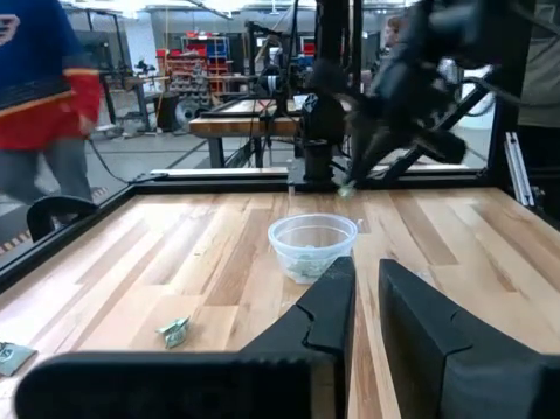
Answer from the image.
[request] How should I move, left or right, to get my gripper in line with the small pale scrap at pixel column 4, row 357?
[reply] left
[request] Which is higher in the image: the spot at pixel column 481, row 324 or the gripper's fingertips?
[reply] the gripper's fingertips
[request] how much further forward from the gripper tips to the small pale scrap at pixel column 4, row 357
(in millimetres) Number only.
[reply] 164
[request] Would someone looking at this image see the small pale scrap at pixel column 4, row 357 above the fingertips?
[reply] no
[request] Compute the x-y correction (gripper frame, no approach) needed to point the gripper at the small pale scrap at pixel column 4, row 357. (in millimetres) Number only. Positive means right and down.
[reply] -298, 172
